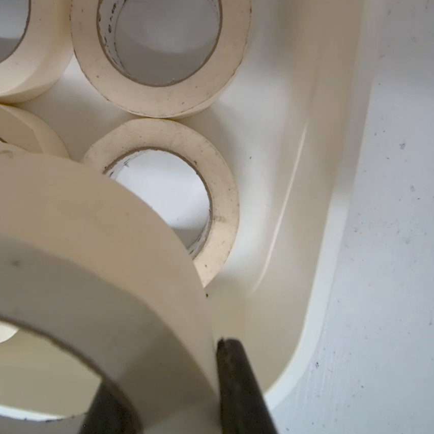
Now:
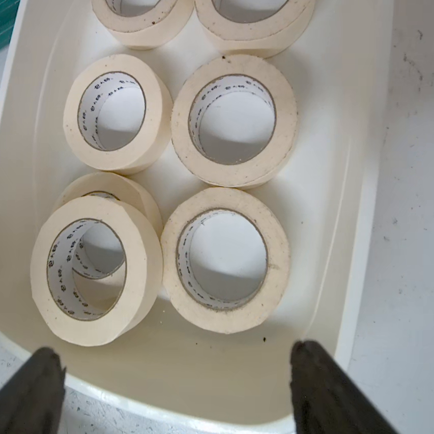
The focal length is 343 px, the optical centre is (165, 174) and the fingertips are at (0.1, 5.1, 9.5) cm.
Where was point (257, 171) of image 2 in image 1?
[196, 95]
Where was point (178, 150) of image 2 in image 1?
[85, 66]
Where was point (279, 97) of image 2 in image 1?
out of view
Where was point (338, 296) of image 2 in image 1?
[302, 254]
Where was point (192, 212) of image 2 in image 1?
[110, 154]
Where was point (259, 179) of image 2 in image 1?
[199, 105]
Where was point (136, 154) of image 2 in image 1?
[22, 74]
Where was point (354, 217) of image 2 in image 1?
[332, 158]
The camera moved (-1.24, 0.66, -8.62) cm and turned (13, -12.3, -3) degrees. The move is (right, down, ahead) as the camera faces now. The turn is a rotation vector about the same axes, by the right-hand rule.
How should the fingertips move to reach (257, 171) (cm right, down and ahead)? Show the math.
Same point in image 1: (196, 95)
Lens distortion: small
With the camera's turn undone = (196, 95) rotated by (-13, 12.3, 3) degrees = (274, 176)
Shift in x = 274 − 257 = 17 px
Pixels from centre = 274 − 165 = 109 px
Depth = (focal length × move right − pixels from centre × move ahead) / shift = (343 × (-1.24) − 109 × (-8.62)) / 17 = (-425.32 − (-939.58)) / 17 = 514.26 / 17 = 30.3 cm
Right of the camera = (x − centre x) × depth / focal length = (257 − 165) × 30.3 / 343 = 8.1 cm
Down from the camera = (y − centre y) × depth / focal length = (171 − 174) × 30.3 / 343 = -0.3 cm
From the fingertips = (right, down, depth) − fingertips = (8.1, -0.3, 30.3) − (0.1, 5.1, 9.5) = (8.0, -5.4, 20.8) cm
Would the fingertips close on that exact spot? no
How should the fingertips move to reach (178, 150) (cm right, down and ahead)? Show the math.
Same point in image 1: (85, 66)
Lens distortion: small
With the camera's turn undone = (85, 66) rotated by (-13, 12.3, 3) degrees = (165, 147)
Shift in x = 165 − 178 = -13 px
Pixels from centre = 165 − 165 = 0 px
Depth = (focal length × move right − pixels from centre × move ahead) / shift = (343 × (-1.24) − 0 × (-8.62)) / (-13) = (-425.32 − 0) / (-13) = -425.32 / (-13) = 32.7 cm
Right of the camera ≈ 1.2 cm
Down from the camera ≈ -2.1 cm
From the fingertips = (right, down, depth) − fingertips = (1.2, -2.1, 32.7) − (0.1, 5.1, 9.5) = (1.1, -7.2, 23.2) cm
Would the fingertips close on that exact spot? no
